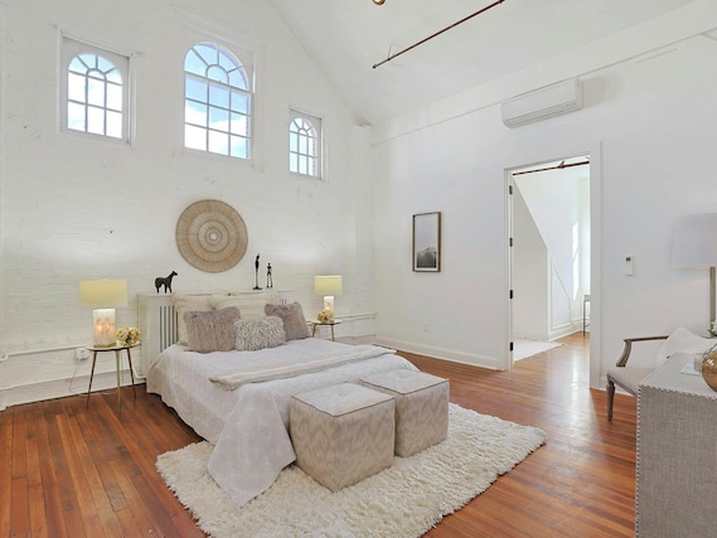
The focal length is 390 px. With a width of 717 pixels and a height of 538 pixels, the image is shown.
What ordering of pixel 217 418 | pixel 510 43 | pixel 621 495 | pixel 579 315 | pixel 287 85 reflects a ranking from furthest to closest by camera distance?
pixel 579 315
pixel 287 85
pixel 510 43
pixel 217 418
pixel 621 495

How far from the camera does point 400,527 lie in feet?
6.15

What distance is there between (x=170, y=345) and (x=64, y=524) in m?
2.24

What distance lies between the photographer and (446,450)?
264 centimetres

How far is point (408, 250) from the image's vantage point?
584 cm

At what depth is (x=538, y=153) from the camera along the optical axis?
14.3 ft

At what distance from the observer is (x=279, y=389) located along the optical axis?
254 centimetres

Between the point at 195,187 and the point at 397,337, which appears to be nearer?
the point at 195,187

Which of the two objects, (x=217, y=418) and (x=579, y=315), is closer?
(x=217, y=418)

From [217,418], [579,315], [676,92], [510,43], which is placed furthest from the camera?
[579,315]

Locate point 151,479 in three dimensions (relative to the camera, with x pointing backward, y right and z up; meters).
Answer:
(-2.37, -1.22, -1.25)

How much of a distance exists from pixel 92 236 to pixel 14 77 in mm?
1515

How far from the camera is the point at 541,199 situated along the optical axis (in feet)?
21.1

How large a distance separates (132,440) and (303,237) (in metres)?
3.37

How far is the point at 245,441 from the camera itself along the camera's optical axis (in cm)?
231

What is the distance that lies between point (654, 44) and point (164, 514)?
204 inches

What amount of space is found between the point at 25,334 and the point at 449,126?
17.0 ft

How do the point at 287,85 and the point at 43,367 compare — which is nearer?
the point at 43,367

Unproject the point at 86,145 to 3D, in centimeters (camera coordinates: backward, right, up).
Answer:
(-399, -271, 123)

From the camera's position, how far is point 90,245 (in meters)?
3.99

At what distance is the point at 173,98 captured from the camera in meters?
4.53

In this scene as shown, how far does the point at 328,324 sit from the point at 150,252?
7.28ft

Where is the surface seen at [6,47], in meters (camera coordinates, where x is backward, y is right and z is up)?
(-3.59, -3.13, 1.98)
